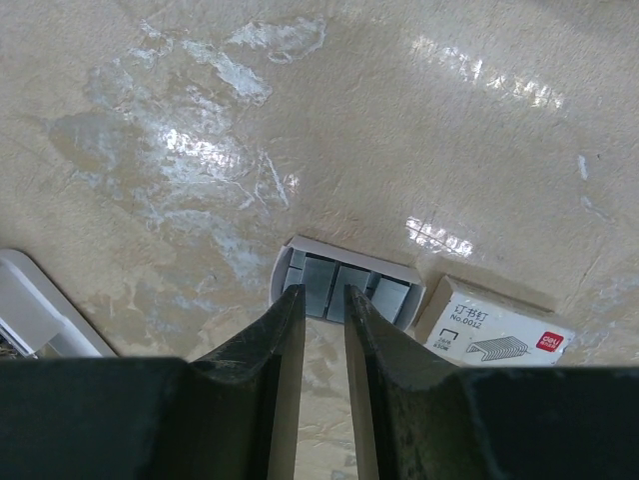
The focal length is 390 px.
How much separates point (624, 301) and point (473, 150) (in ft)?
0.313

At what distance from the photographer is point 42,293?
0.575ft

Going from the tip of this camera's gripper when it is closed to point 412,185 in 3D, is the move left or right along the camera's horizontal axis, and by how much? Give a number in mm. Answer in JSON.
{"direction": "right", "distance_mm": 34}

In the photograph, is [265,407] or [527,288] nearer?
[265,407]

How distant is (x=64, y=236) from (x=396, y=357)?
0.163m

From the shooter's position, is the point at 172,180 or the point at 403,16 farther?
the point at 172,180

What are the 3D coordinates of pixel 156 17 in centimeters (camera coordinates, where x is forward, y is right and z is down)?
(13.3, -5.9, -7.8)

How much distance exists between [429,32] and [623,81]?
0.221 feet

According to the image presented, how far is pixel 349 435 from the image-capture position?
21.1cm

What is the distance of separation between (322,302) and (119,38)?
0.122m

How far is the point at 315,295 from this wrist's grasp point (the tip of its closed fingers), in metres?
0.010

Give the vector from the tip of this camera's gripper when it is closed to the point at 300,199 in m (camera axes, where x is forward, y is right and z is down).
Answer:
(0.008, -0.010, -0.036)

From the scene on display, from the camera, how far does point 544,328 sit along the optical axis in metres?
0.154

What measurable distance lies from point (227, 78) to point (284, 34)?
0.025 meters

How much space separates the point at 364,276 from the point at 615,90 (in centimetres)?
10.8

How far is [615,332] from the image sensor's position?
171mm

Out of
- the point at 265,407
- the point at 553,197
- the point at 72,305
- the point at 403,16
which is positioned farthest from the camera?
the point at 72,305

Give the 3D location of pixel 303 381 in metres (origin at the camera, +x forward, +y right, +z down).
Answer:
(0.197, -0.012, 0.068)

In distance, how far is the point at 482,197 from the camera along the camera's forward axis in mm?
151

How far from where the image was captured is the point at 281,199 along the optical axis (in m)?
0.158

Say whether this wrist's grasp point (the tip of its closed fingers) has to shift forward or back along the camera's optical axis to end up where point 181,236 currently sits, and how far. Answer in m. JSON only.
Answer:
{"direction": "forward", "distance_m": 0.019}

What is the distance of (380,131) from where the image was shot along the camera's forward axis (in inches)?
5.66

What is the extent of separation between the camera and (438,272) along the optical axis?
0.166 m

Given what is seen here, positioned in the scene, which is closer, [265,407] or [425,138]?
[265,407]

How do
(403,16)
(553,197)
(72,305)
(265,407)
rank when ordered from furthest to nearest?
1. (72,305)
2. (553,197)
3. (403,16)
4. (265,407)

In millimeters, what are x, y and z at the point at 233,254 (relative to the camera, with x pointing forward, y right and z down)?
(170, -41, 4)

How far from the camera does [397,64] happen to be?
0.439 feet
